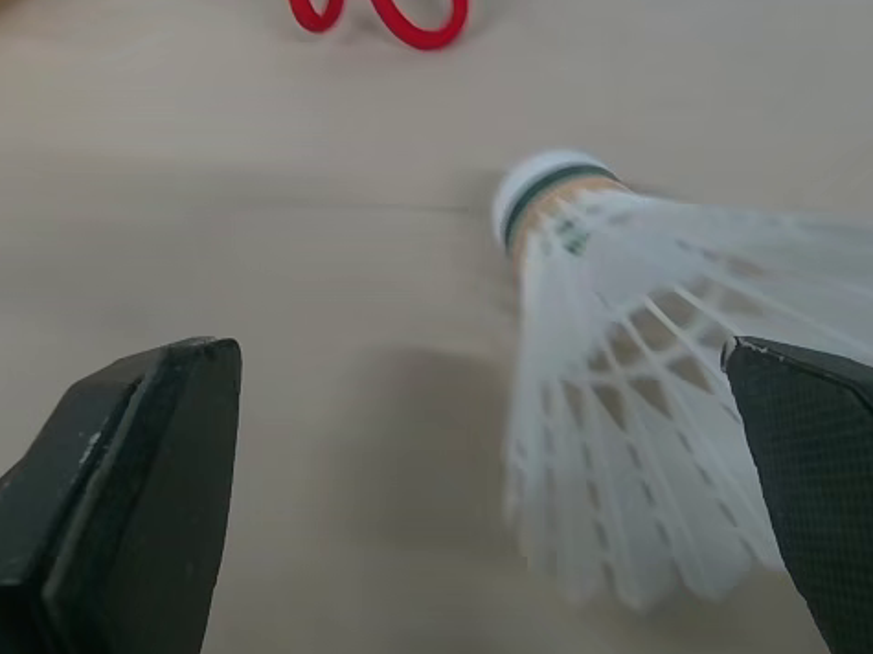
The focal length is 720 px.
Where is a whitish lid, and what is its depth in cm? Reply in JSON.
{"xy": [546, 168], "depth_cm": 14.9}
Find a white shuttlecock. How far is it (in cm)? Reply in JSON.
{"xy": [633, 498], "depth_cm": 11.3}
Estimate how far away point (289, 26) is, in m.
0.224
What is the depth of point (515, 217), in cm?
14.5
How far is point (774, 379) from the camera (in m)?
0.088
